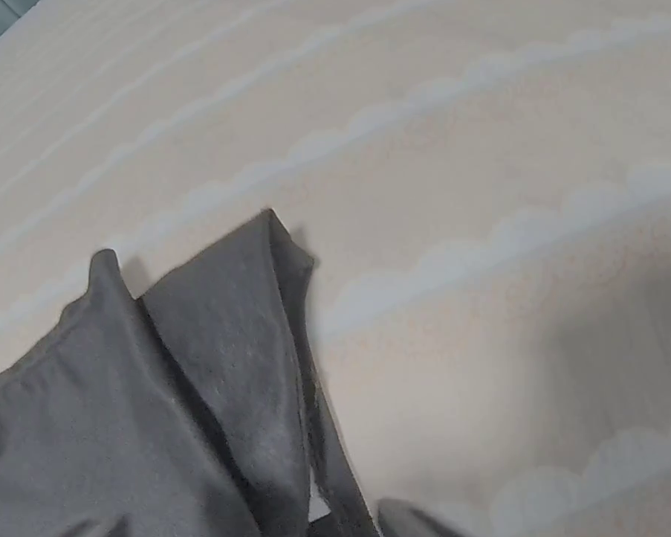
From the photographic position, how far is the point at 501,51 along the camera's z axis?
172 millimetres

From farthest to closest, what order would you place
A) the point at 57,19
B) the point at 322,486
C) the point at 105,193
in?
the point at 57,19 → the point at 105,193 → the point at 322,486

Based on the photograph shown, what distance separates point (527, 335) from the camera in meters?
0.116

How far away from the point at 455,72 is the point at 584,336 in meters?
0.125

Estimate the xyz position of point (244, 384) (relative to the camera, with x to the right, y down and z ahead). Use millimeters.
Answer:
(-31, 41, 129)

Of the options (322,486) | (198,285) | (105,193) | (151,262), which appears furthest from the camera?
(105,193)

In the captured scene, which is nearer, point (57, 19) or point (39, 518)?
point (39, 518)

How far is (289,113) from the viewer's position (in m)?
0.187

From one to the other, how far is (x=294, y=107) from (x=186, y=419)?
154 millimetres

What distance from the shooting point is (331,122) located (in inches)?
6.96

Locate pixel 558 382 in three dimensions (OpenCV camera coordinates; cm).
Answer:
(6.8, 3.2, 10.8)

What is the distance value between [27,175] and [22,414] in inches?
8.51

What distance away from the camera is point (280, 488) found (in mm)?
108

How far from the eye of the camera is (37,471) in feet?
0.420

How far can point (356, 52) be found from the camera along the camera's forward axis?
19.6cm

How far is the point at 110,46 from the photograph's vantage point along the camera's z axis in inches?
12.57

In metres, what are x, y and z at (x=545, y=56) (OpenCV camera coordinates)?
(0.100, -0.097, 0.164)

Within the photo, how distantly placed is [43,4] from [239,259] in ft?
3.790

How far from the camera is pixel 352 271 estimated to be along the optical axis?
0.141m

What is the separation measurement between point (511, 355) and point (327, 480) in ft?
0.223

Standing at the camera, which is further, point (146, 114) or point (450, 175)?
point (146, 114)

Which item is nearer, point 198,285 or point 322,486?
point 322,486

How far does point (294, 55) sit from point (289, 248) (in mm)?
131
